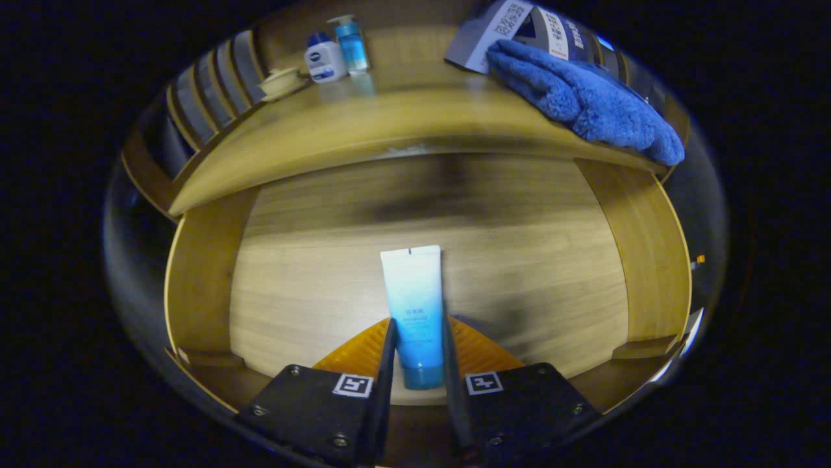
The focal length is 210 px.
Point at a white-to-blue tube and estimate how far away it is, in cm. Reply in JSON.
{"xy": [413, 305], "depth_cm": 14.0}
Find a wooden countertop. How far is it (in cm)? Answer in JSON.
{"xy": [389, 123], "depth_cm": 10.5}
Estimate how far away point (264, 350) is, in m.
0.16
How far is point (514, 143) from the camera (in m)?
0.10
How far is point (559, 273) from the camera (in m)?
0.18
